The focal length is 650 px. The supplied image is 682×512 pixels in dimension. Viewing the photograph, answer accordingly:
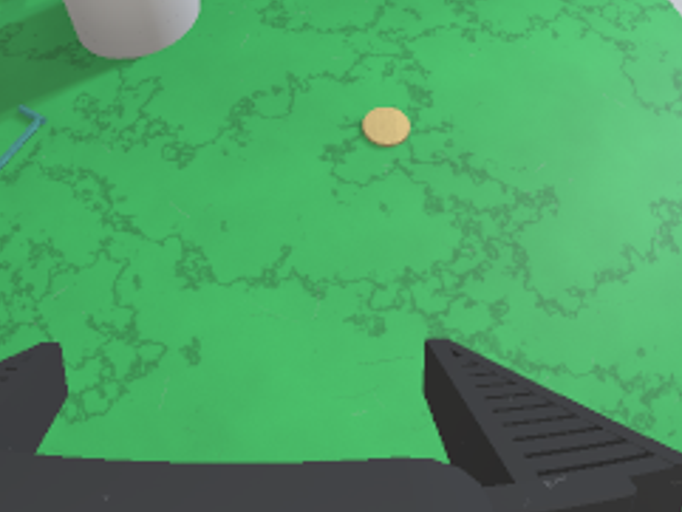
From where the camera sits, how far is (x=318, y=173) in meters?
0.255

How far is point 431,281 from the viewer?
0.772ft

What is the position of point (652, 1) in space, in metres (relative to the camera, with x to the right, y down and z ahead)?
(0.176, -0.135, 0.310)

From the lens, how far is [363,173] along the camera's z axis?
25.5 centimetres

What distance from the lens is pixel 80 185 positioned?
0.821 feet

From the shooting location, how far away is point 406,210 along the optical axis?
0.815ft

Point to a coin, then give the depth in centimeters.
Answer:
(386,125), 26.4 centimeters

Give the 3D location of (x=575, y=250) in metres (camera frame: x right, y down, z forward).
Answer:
(0.092, -0.001, 0.242)

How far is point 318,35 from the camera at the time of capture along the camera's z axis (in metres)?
0.289

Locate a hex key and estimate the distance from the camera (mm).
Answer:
(15, 145), 254 mm

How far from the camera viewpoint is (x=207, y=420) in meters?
0.211

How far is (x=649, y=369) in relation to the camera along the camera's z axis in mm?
220
